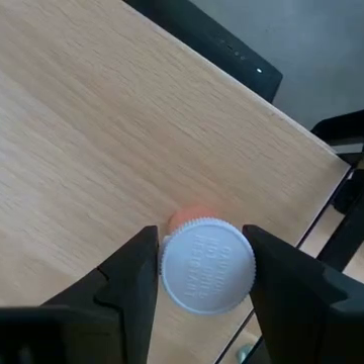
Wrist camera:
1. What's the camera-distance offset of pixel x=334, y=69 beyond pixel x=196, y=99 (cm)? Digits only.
96.3
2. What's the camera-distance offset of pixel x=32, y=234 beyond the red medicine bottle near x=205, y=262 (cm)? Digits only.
5.9
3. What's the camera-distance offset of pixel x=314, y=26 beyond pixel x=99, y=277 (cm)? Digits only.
103.0
